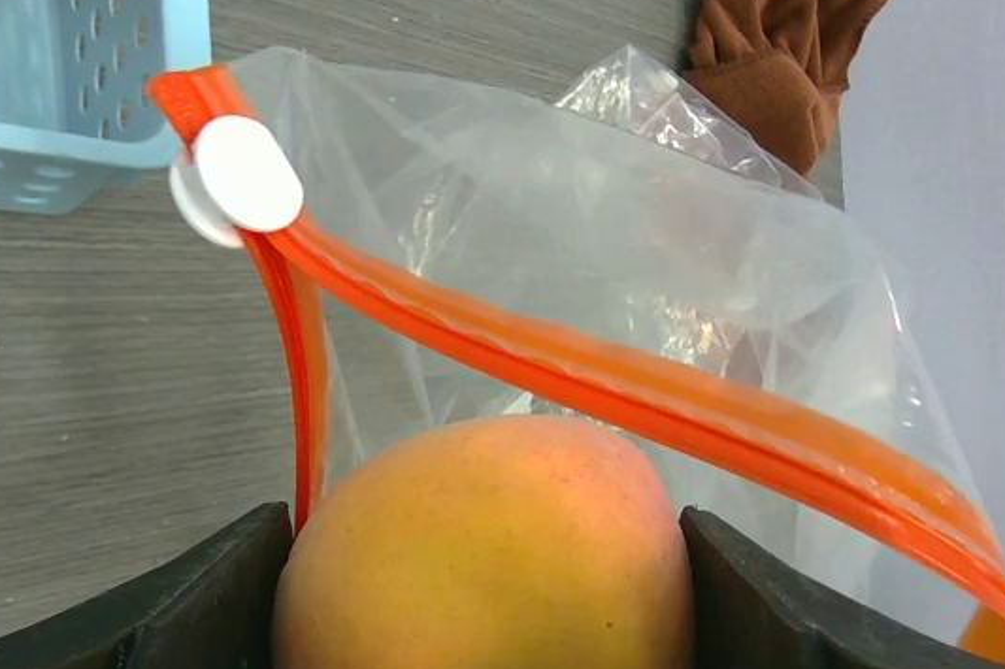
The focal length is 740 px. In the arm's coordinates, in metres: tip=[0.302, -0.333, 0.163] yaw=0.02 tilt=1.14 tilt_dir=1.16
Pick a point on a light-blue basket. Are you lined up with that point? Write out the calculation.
Light-blue basket: pixel (21, 110)
Where the gripper would land if lowered vertically: (477, 526)
Offset right in the picture ~ -0.064 m
Offset up in the picture ~ 0.120 m
Picture right, in the arm's axes = (cos(yaw), sin(yaw)) = (cos(0.02), sin(0.02)) = (1.000, 0.020)
Picture up, in the arm's axes = (-sin(yaw), cos(yaw)) = (-0.020, 1.000)
Move = offset right * picture right + offset up * picture up = -0.064 * (1.000, 0.020) + 0.120 * (-0.020, 1.000) = (-0.066, 0.119) m
Goal = tip + move = (0.302, -0.333) + (-0.066, 0.119) = (0.236, -0.214) m
Distance to move = sqrt((-0.066)**2 + 0.119**2) = 0.136 m
Lined up (within 0.02 m)? 0.136 >= 0.02, so no
